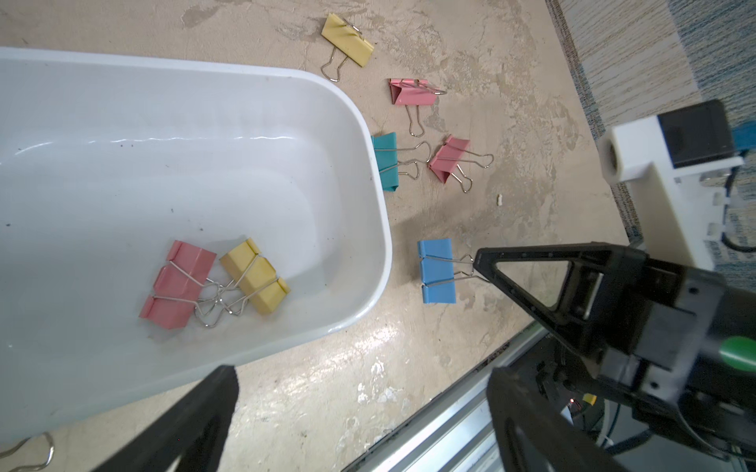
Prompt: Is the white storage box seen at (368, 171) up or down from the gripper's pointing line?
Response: up

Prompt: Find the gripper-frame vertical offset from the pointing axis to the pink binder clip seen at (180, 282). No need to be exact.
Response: down by 2 centimetres

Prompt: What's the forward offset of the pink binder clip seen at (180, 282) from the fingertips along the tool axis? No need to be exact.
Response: 8 centimetres

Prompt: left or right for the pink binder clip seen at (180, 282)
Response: left

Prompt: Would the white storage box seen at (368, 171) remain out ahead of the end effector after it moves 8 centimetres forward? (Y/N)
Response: Y

